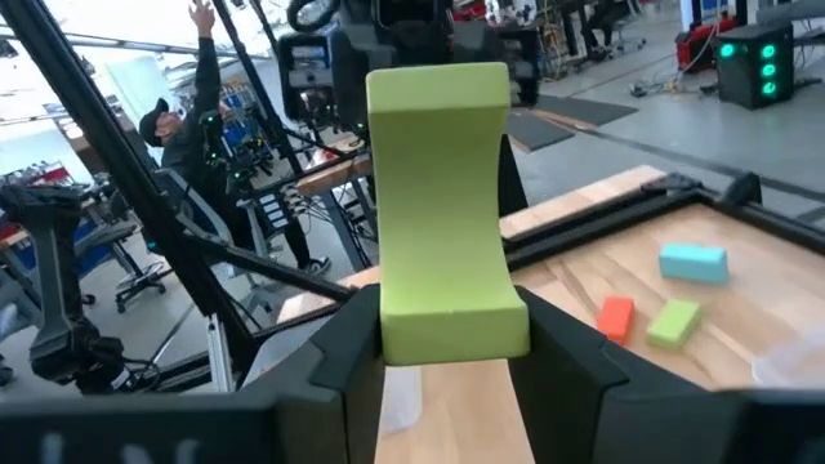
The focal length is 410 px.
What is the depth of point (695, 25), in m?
4.114
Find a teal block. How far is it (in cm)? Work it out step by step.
Location: (694, 263)
Edge pixels: (692, 280), (696, 245)
Size in pixels = sqrt((696 - 692)**2 + (280 - 245)**2) = 35 px
True size ~ 4.0 cm
Depth = focal length * true size / size in pixels = 410 * 4.0 / 35 = 46.9 cm
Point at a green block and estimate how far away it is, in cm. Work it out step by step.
Location: (454, 309)
Edge pixels: (437, 66), (457, 361)
Size in pixels = sqrt((457 - 437)**2 + (361 - 66)**2) = 296 px
True size ~ 6.3 cm
Depth = focal length * true size / size in pixels = 410 * 6.3 / 296 = 8.7 cm
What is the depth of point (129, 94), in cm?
436.7
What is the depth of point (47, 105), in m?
4.230
